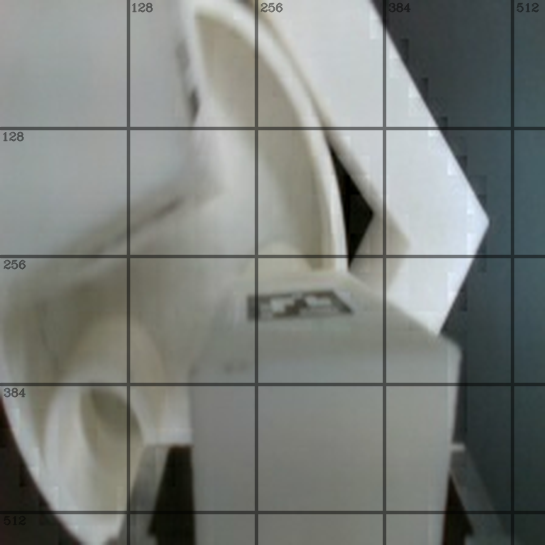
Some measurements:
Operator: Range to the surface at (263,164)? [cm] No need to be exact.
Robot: Roughly 13 cm from the viewpoint.
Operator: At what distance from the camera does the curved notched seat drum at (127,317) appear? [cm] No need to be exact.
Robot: 13 cm from the camera.
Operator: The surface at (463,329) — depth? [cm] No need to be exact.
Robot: Maybe 17 cm.
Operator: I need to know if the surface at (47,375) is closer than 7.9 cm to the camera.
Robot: No.
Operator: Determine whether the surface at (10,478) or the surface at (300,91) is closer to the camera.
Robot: The surface at (300,91) is closer to the camera.
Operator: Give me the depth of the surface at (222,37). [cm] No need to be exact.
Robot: About 12 cm from the camera.
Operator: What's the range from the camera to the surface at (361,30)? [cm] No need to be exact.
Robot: 11 cm or so.
